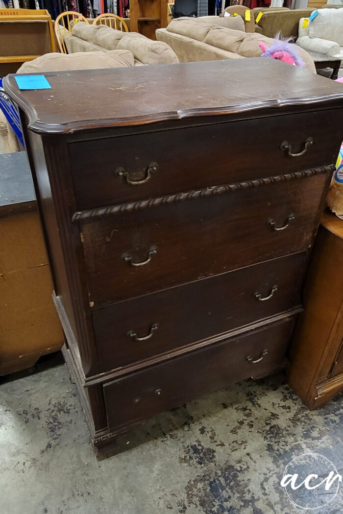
The estimated depth of the sofa cushion at (x=79, y=61) from the camera is 2.36 m.
Comparing how far the bottom drawer at (x=196, y=374) and the second drawer at (x=197, y=238) are from the camera, the farther is the bottom drawer.
The longest visible dimension of the bottom drawer at (x=196, y=374) is 0.75 m.
At full length, the third drawer at (x=196, y=312) measures close to 0.75 m.
The third drawer at (x=196, y=312) lies at roughly 1.85 m from the camera.
The maximum extent of the second drawer at (x=197, y=238) is roughly 0.75 m.
